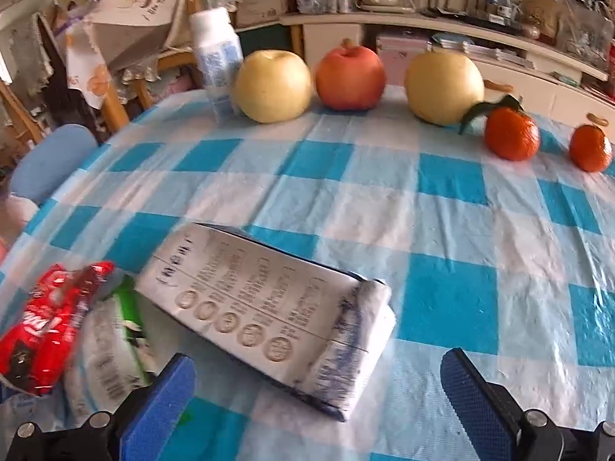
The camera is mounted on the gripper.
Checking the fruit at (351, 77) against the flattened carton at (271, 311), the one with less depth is the flattened carton.
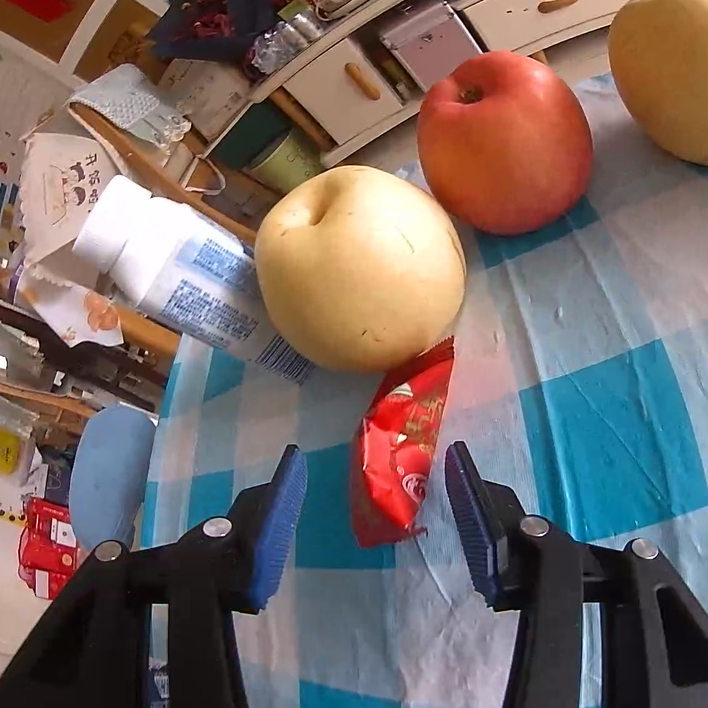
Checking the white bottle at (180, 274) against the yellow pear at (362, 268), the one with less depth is the yellow pear.
